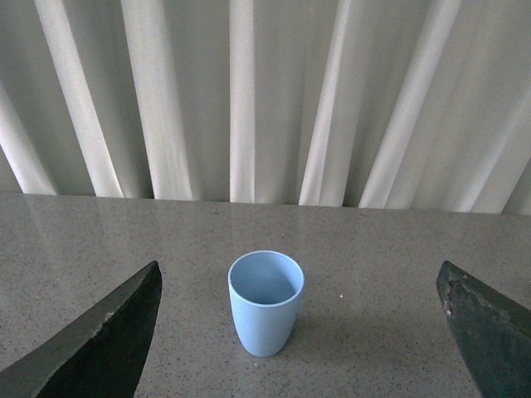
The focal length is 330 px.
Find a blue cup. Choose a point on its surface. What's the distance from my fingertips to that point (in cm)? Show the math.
Where the fingertips would meet: pixel (294, 273), depth ≈ 10.2 cm
Blue cup: pixel (266, 279), depth ≈ 38.5 cm
Ahead = object depth - fingertip depth = 38.5 - 10.2 = 28.3 cm
Right of the fingertips ≈ -0.7 cm
Down from the fingertips ≈ 6.7 cm
Distance = sqrt(ahead^2 + right^2 + down^2) = sqrt(28.3^2 + (-0.7)^2 + 6.7^2) = 29.1 cm
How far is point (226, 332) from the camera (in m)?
0.399
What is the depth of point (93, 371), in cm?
6.7
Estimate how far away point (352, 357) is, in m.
0.373
